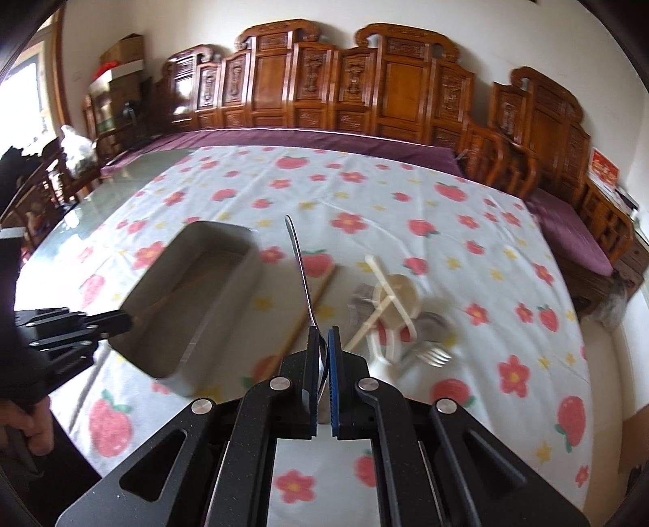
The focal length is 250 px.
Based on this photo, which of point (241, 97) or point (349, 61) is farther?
point (241, 97)

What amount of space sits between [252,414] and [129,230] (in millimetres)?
516

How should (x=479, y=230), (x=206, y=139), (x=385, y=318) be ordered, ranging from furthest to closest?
1. (x=206, y=139)
2. (x=479, y=230)
3. (x=385, y=318)

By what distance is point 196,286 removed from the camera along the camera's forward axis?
30.2cm

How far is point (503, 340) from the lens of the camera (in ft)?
0.82

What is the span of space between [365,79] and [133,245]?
1199mm

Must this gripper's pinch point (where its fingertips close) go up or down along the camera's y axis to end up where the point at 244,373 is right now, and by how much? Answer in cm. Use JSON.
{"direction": "down", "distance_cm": 6.5}

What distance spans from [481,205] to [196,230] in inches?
22.07

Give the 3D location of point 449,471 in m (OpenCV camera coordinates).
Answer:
(0.033, 0.052, 0.043)

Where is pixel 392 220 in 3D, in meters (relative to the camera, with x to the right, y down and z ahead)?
(0.117, -0.090, 0.405)

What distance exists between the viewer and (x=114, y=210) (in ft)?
1.51

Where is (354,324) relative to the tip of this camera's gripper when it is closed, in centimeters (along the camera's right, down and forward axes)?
(3.4, 2.0, 14.2)

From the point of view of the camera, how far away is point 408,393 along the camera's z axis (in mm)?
218

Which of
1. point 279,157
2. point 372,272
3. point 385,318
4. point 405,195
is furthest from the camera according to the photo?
point 279,157

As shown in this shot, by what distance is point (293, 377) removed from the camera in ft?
0.28

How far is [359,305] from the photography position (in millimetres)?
288

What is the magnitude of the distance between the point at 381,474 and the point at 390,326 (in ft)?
0.72

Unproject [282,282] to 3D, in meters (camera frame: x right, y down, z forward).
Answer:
(-0.051, 0.011, 0.311)

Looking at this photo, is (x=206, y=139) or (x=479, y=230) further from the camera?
(x=206, y=139)

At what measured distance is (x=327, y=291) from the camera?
30.2cm

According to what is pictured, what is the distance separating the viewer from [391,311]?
0.874 ft

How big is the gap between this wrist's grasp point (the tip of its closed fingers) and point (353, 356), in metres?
0.03

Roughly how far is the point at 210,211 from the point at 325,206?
211 millimetres

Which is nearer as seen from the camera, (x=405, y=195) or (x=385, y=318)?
(x=385, y=318)

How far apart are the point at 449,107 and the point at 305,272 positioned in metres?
1.16

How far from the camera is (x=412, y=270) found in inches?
12.90

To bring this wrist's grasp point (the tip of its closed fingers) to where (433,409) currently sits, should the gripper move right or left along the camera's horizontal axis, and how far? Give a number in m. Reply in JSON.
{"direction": "right", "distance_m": 0.034}
